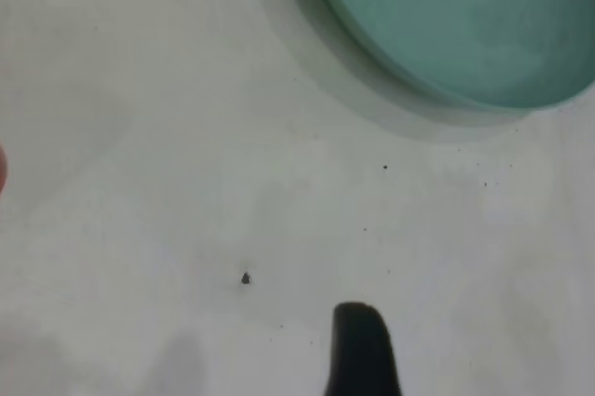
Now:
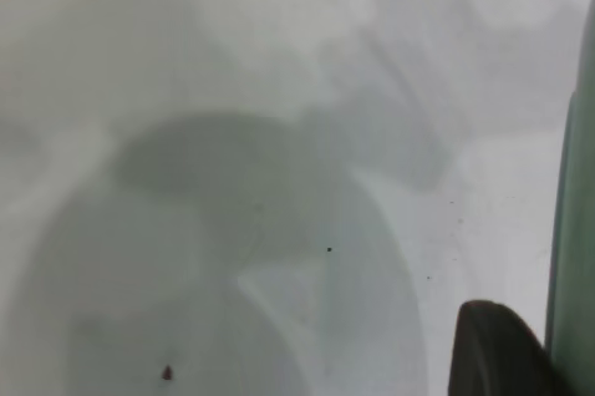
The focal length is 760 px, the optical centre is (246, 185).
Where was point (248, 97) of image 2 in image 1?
[299, 48]
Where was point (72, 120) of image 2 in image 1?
[150, 88]
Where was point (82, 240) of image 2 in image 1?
[168, 185]
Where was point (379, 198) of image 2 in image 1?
[431, 123]
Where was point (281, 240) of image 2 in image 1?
[340, 169]
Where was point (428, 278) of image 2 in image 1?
[486, 189]
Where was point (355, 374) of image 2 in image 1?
[418, 277]
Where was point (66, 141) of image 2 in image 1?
[146, 106]
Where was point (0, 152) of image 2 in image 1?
[96, 122]
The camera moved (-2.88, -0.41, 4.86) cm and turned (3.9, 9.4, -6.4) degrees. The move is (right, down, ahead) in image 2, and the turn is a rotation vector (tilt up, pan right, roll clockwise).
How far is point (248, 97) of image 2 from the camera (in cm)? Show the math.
Same point in image 1: (299, 48)
Lens distortion: small
With the camera's turn undone = (299, 48) rotated by (-3.9, -9.4, 6.4) degrees = (186, 101)
Shift in x = 186 - 248 = -62 px
Pixels from centre = 186 - 246 = -60 px
Depth = (focal length * move right - pixels from centre * move ahead) / shift = (760 * (-2.88) - (-60) * 4.86) / (-62) = (-2188.8 - (-291.6)) / (-62) = -1897.2 / (-62) = 30.6 cm
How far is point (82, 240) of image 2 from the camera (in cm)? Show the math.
Same point in image 1: (168, 185)
Lens distortion: small
With the camera's turn undone = (168, 185) rotated by (-3.9, -9.4, 6.4) degrees = (36, 222)
Shift in x = 36 - 82 = -46 px
Pixels from centre = 36 - 246 = -210 px
Depth = (focal length * move right - pixels from centre * move ahead) / shift = (760 * (-2.88) - (-210) * 4.86) / (-46) = (-2188.8 - (-1020.6)) / (-46) = -1168.2 / (-46) = 25.4 cm
